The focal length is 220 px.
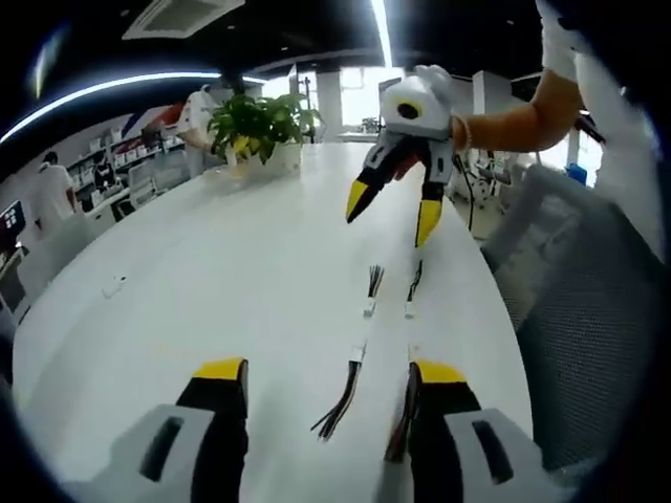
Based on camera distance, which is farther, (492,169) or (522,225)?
(492,169)

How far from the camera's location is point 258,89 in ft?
12.943

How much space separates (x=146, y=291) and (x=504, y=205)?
360.1cm

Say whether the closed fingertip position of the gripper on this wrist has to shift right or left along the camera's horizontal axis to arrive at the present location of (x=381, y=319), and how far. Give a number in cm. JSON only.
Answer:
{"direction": "right", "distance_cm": 4.9}

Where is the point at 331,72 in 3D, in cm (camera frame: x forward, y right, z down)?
(349.1, -4.6, -396.8)

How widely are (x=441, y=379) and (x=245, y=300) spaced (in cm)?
21.5

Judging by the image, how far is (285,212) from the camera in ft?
1.445

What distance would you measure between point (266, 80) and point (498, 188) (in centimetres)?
525.5

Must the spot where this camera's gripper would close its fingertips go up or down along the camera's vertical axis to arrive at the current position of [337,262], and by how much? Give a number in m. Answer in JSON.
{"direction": "up", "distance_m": 0.046}

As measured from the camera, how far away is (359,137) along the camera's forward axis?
289.3 cm

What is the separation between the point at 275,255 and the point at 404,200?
31.6 cm

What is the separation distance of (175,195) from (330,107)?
172.83 inches

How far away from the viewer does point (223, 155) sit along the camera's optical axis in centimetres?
62.5

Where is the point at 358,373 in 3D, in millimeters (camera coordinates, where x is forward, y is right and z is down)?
(162, 19, 92)

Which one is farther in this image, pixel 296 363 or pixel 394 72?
pixel 394 72

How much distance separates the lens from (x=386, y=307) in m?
0.219

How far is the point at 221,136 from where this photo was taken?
1.829 ft

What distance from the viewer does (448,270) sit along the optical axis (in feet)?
0.862

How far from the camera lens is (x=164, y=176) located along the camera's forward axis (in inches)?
72.70

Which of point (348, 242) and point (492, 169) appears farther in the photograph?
point (492, 169)

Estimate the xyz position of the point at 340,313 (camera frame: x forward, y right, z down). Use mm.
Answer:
(217, 6, 55)

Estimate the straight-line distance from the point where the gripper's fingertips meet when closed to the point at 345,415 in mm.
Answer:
65

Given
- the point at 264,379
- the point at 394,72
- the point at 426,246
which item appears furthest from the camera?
the point at 394,72

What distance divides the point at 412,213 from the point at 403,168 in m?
0.170

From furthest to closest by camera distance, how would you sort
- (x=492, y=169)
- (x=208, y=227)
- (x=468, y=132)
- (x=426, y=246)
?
(x=492, y=169) > (x=208, y=227) > (x=426, y=246) > (x=468, y=132)

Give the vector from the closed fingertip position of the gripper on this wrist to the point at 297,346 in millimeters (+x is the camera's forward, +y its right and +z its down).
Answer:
(62, -30, 27)

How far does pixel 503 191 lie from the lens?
239.4cm
